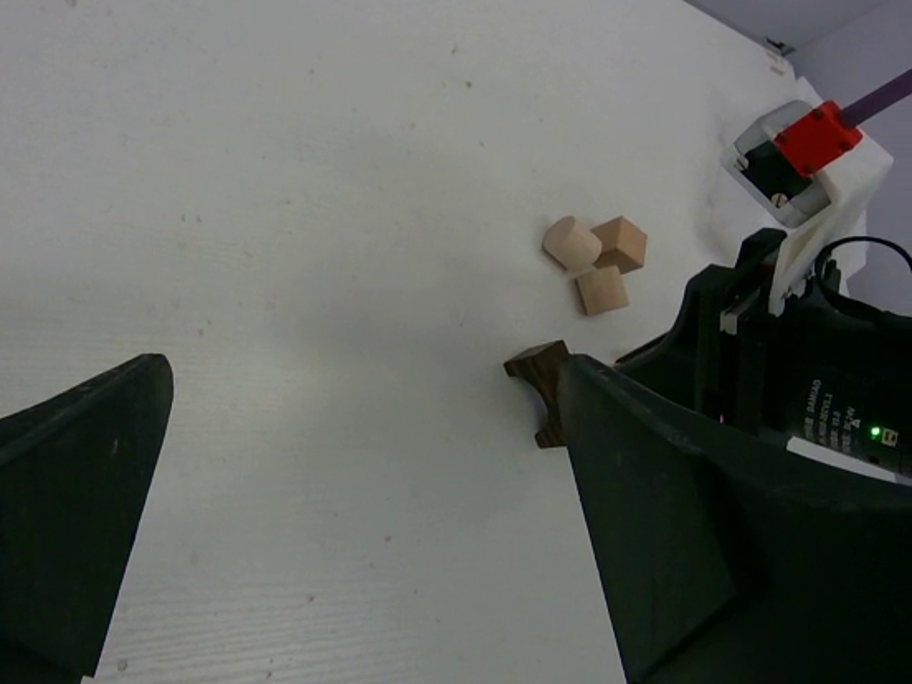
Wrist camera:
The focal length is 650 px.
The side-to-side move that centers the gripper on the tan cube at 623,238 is 176 mm to the right.
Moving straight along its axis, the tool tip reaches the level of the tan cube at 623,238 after 257 mm.
